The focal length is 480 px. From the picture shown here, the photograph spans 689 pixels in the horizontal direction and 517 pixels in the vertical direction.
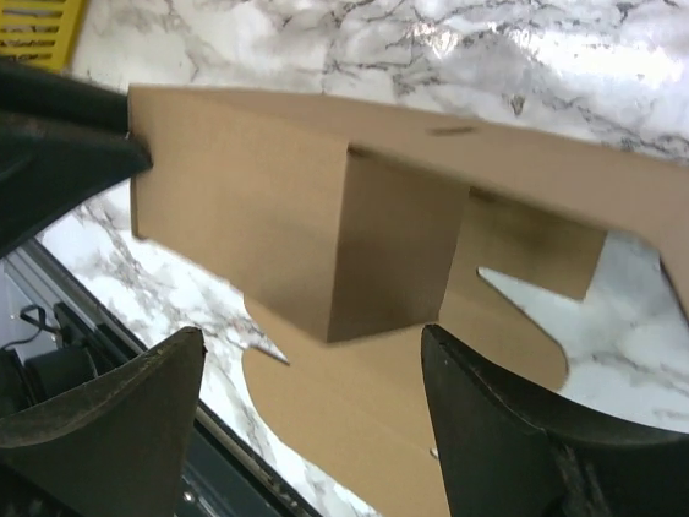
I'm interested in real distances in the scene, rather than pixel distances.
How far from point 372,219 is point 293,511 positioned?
0.29 m

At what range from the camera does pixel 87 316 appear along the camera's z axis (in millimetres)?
516

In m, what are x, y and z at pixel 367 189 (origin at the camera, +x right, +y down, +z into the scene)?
(0.006, -0.017, 0.123)

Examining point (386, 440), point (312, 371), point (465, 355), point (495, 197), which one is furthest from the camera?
point (312, 371)

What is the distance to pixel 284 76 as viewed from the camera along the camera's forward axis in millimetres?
260

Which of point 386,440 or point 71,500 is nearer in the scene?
point 71,500

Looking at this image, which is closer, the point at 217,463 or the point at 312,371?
the point at 312,371

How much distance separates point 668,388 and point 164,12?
0.35 meters

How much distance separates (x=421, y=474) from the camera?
25.3 cm

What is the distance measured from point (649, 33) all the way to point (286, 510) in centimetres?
34.7

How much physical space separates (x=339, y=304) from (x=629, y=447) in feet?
0.30

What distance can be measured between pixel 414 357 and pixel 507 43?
145 mm

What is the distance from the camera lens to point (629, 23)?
0.522 feet

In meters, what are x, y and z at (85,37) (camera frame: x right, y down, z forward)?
(-0.214, -0.182, 0.391)

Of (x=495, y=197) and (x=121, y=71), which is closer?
(x=495, y=197)

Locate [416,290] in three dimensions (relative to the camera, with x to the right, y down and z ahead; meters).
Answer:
(0.023, 0.010, 0.153)

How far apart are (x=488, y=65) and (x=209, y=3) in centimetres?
18.3

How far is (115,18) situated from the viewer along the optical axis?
0.35m

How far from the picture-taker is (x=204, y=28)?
293mm

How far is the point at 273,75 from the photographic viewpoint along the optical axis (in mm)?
264

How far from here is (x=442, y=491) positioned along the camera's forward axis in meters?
0.25

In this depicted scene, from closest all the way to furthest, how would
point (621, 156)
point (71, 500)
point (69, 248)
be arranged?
1. point (71, 500)
2. point (621, 156)
3. point (69, 248)

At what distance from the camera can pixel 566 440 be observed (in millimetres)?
61
